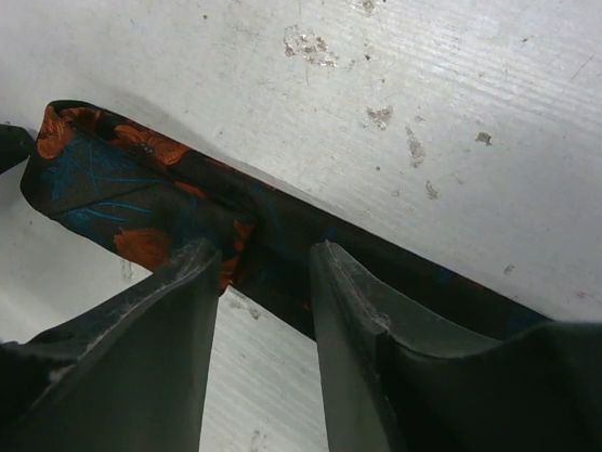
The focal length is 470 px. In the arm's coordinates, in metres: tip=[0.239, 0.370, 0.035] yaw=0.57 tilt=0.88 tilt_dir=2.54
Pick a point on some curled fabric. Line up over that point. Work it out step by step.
Curled fabric: pixel (118, 181)
Where the gripper would land: (290, 237)
Offset right in the image: about -0.062 m
Offset up in the image: about 0.020 m
Image right, in the arm's axes = (cos(yaw), sin(yaw)) = (cos(0.57), sin(0.57)) = (0.842, 0.540)
Image up, in the arm's axes = (-sin(yaw), cos(yaw)) = (-0.540, 0.842)
Move = offset right * image right + offset up * image up = -0.062 * (0.842, 0.540) + 0.020 * (-0.540, 0.842) = (-0.063, -0.017) m
Goal = tip + move = (0.239, 0.370) + (-0.063, -0.017) = (0.176, 0.353) m
Distance to move = sqrt((-0.063)^2 + (-0.017)^2) = 0.065 m
Lined up before moving (within 0.02 m)? 0.065 >= 0.02, so no
